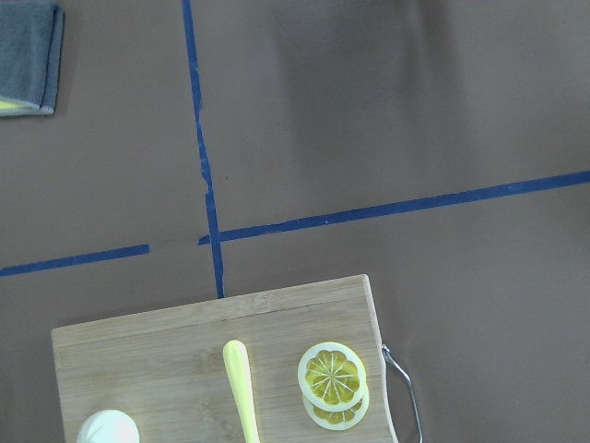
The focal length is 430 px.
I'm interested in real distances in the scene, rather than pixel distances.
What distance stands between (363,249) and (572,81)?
229mm

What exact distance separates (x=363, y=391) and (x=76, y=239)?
13.12 inches

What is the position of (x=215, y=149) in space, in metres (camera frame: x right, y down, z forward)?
(-0.082, -0.072, 0.430)

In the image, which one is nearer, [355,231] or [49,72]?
[355,231]

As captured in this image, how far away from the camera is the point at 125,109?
1.491ft

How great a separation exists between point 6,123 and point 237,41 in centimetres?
28.7

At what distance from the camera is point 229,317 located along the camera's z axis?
1.314 feet

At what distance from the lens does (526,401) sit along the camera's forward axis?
357 millimetres

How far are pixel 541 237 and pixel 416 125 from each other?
14.4 centimetres

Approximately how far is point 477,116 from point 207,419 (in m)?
0.370

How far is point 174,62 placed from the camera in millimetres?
445

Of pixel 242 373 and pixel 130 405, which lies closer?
pixel 242 373

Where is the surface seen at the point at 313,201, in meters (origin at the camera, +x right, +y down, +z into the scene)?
(0.017, -0.018, 0.405)

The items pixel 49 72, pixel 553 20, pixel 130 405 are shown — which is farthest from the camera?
pixel 49 72

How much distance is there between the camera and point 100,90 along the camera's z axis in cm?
46.2

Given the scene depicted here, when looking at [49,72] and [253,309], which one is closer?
[253,309]

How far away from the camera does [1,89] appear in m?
0.473

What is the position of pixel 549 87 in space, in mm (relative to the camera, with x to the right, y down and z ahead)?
(218, -114, 366)

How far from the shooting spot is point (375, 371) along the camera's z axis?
36.9cm

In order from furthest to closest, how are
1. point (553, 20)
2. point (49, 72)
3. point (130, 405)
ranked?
point (49, 72) > point (130, 405) > point (553, 20)

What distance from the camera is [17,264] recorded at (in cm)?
47.4

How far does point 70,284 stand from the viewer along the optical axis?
45.8 cm

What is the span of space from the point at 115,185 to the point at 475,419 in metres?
0.412
